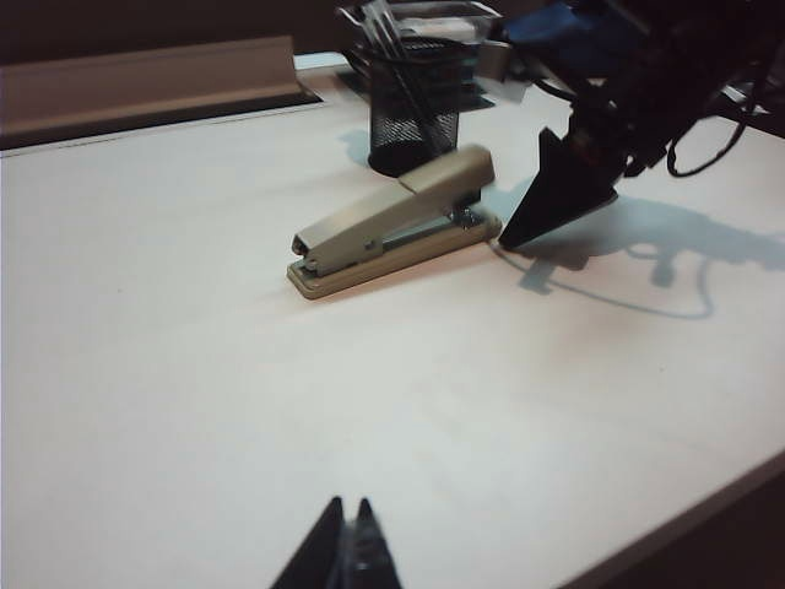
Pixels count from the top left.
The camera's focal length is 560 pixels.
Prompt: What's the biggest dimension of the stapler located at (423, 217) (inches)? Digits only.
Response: 5.1

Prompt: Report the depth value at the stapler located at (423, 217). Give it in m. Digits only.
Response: 0.364

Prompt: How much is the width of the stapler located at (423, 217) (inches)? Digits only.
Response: 2.1

